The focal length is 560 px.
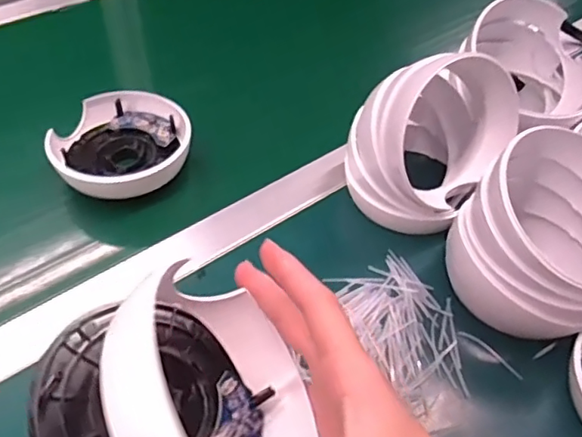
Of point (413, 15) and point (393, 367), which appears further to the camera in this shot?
point (413, 15)

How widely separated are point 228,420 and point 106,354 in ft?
0.28

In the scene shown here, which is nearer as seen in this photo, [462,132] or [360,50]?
[462,132]

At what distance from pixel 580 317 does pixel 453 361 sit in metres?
0.09

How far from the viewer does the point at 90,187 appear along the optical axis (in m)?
0.47

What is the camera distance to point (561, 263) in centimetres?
43.5

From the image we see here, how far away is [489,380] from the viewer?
430mm

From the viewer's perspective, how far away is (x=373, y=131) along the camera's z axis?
0.42 metres

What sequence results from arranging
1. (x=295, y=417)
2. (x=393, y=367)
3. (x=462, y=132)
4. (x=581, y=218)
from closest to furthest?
1. (x=295, y=417)
2. (x=393, y=367)
3. (x=581, y=218)
4. (x=462, y=132)

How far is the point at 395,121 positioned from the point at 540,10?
0.22m

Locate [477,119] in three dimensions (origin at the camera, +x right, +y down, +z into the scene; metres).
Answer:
(0.159, -0.085, 0.478)

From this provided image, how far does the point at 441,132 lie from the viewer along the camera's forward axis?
1.660 ft

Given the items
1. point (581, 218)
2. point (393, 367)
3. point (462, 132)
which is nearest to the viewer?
point (393, 367)

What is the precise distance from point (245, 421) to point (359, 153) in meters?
0.24

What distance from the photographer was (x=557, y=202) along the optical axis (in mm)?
426

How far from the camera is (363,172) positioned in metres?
0.44

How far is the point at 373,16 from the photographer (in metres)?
1.68

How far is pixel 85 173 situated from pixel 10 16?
40.4cm

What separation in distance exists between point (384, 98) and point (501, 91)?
0.10 metres

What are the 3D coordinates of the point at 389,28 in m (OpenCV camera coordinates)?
(0.299, -0.577, 1.694)

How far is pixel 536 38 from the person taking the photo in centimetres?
52.6

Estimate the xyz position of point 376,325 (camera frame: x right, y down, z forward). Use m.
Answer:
(0.061, 0.076, 0.398)

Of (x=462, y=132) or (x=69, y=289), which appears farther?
(x=462, y=132)
